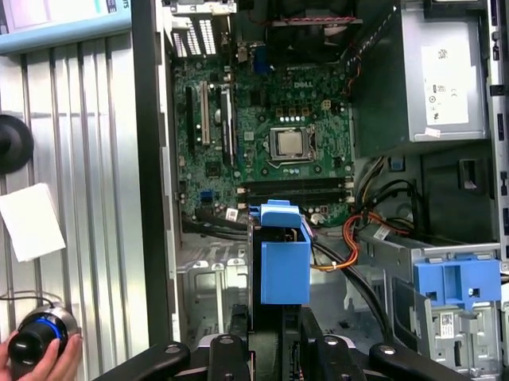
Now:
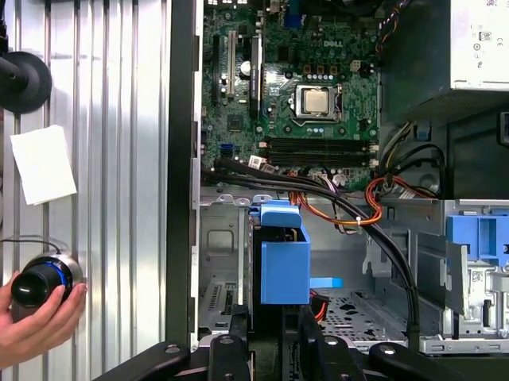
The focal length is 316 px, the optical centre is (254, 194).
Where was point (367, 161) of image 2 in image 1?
[343, 197]
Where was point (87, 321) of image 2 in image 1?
[85, 368]
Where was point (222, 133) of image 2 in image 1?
[201, 181]
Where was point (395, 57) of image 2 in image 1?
[363, 96]
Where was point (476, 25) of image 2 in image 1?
[430, 78]
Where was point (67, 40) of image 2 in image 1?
[46, 99]
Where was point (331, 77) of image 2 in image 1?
[303, 118]
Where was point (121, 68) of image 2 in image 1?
[99, 123]
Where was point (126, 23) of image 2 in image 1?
[100, 78]
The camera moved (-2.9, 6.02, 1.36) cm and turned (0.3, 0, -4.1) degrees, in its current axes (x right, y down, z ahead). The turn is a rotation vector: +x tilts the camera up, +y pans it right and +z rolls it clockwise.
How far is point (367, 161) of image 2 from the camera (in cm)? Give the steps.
In image 1: (343, 197)
Lens distortion: small
Corrected for the turn = (343, 197) rotated by (-0.3, 0, 4.1) degrees = (343, 205)
Shift in y = 205 - 161 = 44 px
Pixels from centre = 205 - 194 = 11 px
Depth = (focal length * move down - pixels from centre * move ahead) / shift = (316 * 6.02 - 11 * 1.36) / 44 = (1902.32 - 14.96) / 44 = 1887.36 / 44 = 42.9 cm
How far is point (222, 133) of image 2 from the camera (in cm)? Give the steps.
In image 1: (201, 181)
Lens distortion: small
Corrected for the turn = (201, 181) rotated by (-0.3, 0, 4.1) degrees = (202, 179)
Shift in y = 179 - 133 = 46 px
Pixels from centre = 179 - 194 = -15 px
Depth = (focal length * move down - pixels from centre * move ahead) / shift = (316 * 6.02 - (-15) * 1.36) / 46 = (1902.32 - (-20.4)) / 46 = 1922.72 / 46 = 41.8 cm
